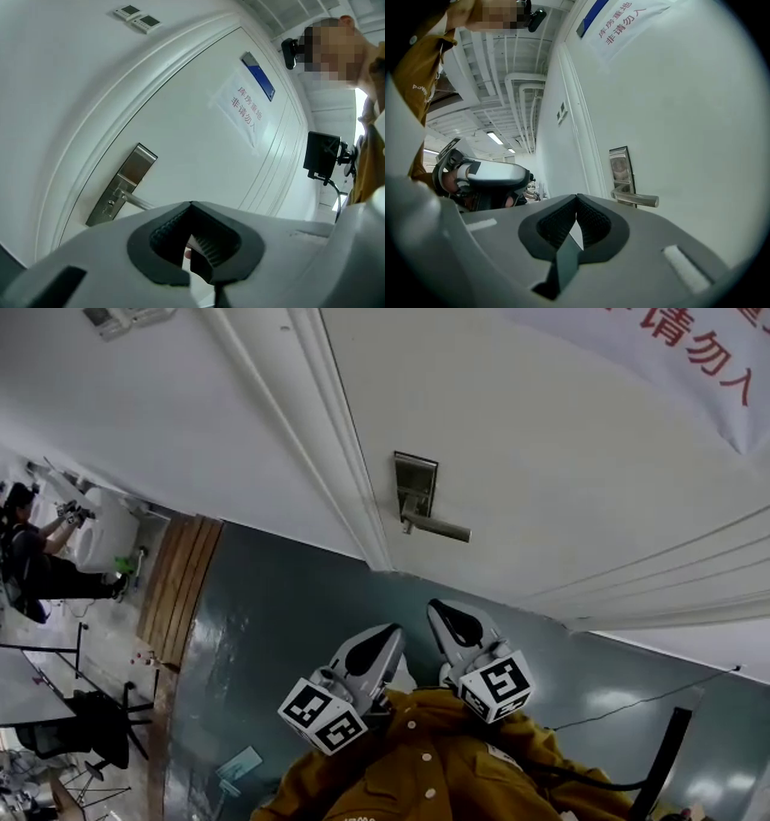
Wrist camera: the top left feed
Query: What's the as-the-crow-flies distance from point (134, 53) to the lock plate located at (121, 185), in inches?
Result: 15.4 inches.
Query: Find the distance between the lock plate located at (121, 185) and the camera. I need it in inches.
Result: 10.4 inches.
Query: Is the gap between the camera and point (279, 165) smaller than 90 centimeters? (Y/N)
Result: Y.
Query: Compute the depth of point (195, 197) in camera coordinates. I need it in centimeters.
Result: 39.8 centimeters.
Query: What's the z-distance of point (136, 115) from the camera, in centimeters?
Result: 28.9 centimeters.
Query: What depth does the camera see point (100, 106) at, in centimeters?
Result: 22.7 centimeters.
